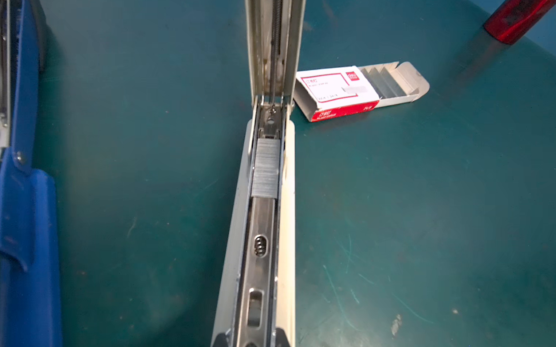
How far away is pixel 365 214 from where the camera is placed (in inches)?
6.50

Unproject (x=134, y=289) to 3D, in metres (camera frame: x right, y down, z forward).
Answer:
(-0.066, 0.050, 0.100)

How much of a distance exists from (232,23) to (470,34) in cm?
32.2

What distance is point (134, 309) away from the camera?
9.6cm

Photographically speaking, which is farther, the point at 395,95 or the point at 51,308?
the point at 395,95

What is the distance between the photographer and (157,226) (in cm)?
11.7

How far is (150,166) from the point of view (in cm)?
13.3

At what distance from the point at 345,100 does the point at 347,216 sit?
86mm

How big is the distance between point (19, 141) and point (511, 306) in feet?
0.934

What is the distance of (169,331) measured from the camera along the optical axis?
9.7 centimetres

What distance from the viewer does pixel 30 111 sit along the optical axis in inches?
4.41

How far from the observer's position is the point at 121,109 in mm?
146

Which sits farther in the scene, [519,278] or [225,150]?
[519,278]

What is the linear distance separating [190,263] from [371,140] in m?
0.160

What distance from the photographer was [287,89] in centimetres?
12.0

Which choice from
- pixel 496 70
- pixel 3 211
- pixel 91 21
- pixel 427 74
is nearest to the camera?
pixel 3 211

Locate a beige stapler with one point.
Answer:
(286, 225)

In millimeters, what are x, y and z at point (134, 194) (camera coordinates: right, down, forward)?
(-78, 10, 122)
